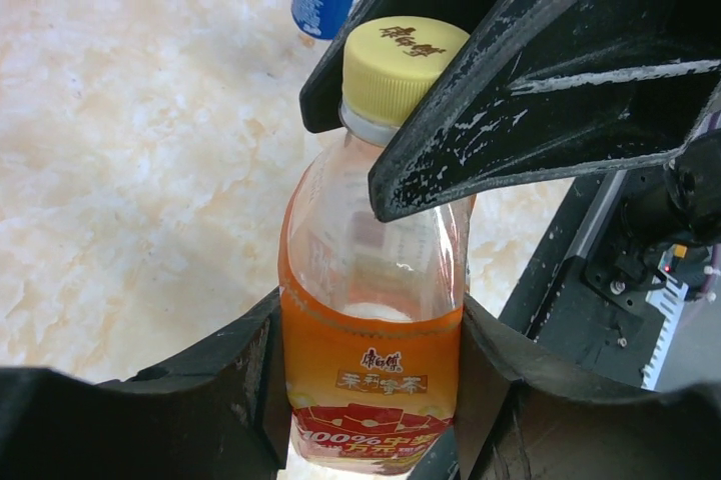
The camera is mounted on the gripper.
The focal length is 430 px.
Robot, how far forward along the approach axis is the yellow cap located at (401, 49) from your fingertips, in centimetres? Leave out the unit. 0.8
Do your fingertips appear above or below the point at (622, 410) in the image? above
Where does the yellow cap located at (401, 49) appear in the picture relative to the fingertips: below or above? above
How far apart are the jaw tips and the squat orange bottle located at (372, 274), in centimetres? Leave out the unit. 4.8
